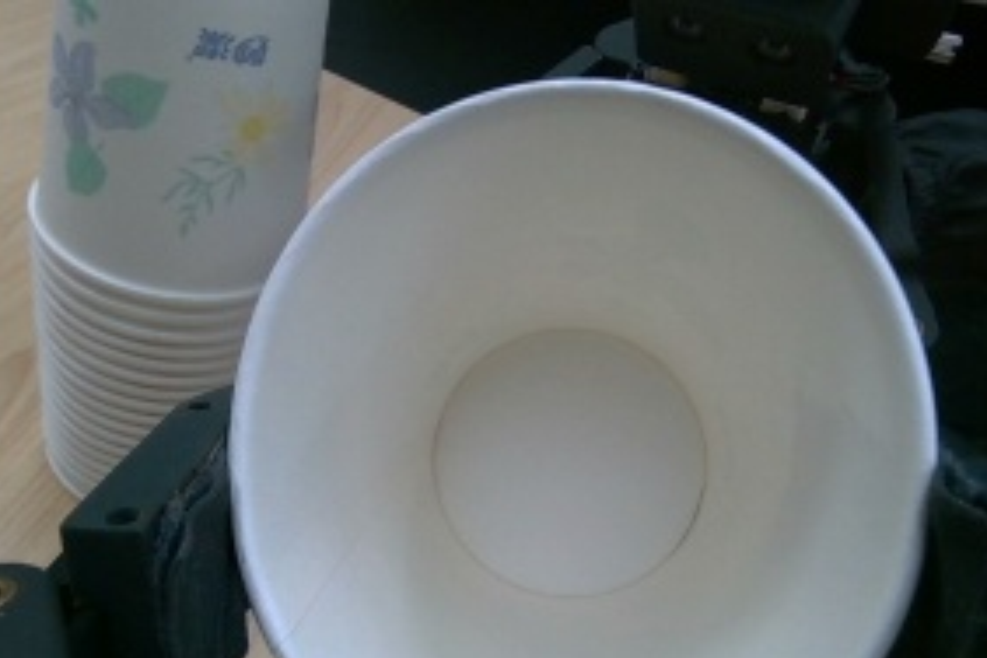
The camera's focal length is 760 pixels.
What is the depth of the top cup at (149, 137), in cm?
16.8
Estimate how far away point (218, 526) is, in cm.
8.3
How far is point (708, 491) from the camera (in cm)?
12.3
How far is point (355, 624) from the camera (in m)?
0.090
